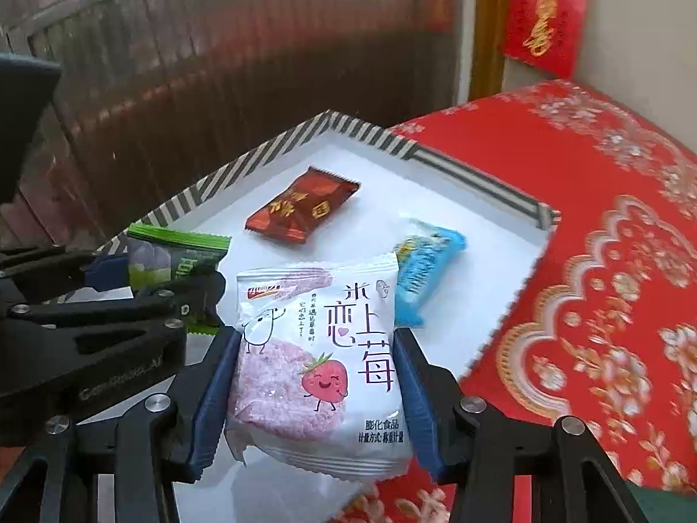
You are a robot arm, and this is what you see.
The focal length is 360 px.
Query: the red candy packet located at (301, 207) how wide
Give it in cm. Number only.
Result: 3.5
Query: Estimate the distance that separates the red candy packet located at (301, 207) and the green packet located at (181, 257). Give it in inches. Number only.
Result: 3.9
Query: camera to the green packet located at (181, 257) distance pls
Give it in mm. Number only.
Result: 170
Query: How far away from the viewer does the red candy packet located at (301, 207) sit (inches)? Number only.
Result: 9.5
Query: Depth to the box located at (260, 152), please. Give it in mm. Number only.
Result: 285
